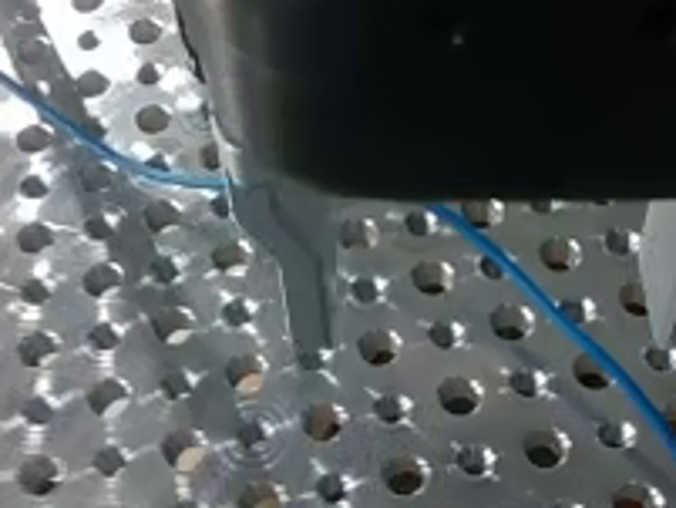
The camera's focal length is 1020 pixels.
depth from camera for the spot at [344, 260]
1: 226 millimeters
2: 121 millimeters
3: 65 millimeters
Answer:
1: 226 millimeters
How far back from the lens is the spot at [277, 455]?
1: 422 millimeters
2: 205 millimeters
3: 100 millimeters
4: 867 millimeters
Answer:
2: 205 millimeters
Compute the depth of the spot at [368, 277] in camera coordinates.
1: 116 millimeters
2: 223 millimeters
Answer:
2: 223 millimeters
